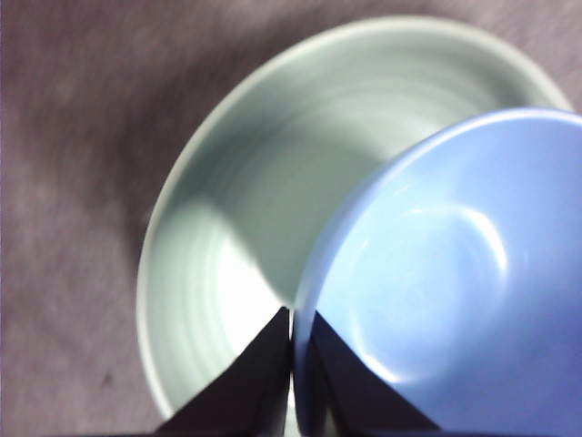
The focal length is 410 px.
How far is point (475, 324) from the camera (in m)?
0.173
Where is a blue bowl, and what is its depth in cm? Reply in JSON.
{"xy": [443, 270], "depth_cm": 17.2}
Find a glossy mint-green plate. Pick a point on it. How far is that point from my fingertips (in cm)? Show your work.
Where the fingertips would meet: at (301, 318), depth ≈ 12.3 cm
Glossy mint-green plate: at (355, 95), depth ≈ 16.7 cm
Forward = object depth - fingertip depth = 16.7 - 12.3 = 4.4 cm
Right of the fingertips ≈ 2.2 cm
Down from the fingertips ≈ -8.0 cm
Distance = √(forward² + right² + down²) = √(4.4² + 2.2² + (-8.0)²) = 9.4 cm
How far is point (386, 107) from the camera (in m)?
0.173
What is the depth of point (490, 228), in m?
0.168
